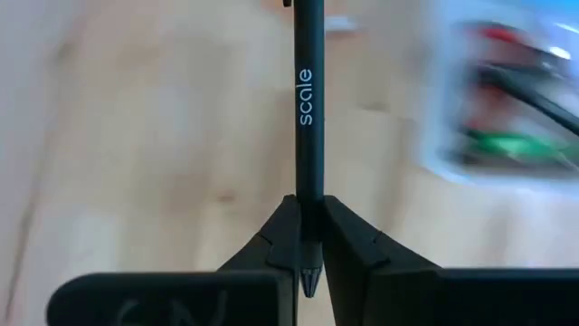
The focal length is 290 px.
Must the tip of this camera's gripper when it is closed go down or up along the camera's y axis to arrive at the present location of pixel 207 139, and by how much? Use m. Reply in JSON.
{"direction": "up", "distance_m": 0.033}

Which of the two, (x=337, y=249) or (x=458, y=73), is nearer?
(x=337, y=249)

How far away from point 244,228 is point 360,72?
0.124 metres

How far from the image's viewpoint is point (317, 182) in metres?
0.095

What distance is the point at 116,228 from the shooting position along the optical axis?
0.168m

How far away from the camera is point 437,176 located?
207mm

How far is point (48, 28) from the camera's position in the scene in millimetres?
153

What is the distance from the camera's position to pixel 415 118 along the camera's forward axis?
199 millimetres

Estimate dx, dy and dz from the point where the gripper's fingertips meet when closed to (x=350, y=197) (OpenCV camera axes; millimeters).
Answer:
(31, 5, 86)

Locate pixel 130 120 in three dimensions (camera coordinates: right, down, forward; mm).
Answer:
(-89, -24, 165)

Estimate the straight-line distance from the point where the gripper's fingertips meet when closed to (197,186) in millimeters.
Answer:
92

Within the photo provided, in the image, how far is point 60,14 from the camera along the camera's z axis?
0.154m

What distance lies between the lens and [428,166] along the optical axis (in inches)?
8.07

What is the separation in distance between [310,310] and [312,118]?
15.3 cm

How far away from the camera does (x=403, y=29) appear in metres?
0.193

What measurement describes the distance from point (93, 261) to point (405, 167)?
20.3cm

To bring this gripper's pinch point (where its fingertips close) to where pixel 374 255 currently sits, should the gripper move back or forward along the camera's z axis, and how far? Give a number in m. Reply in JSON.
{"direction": "back", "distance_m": 0.045}

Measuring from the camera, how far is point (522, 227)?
227mm

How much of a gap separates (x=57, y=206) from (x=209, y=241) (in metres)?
0.085

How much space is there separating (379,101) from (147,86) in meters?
0.143

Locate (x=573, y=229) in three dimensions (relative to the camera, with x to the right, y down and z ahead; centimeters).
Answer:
(23.3, 5.4, 23.7)

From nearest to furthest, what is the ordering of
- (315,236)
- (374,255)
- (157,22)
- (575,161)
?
(374,255), (315,236), (157,22), (575,161)

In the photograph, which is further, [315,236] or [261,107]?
[261,107]

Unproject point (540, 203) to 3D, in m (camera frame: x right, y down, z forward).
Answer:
(0.199, 0.031, 0.228)

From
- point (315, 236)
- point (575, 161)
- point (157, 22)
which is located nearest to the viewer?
point (315, 236)

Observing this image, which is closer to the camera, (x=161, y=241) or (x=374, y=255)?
(x=374, y=255)

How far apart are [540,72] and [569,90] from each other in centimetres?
3.0
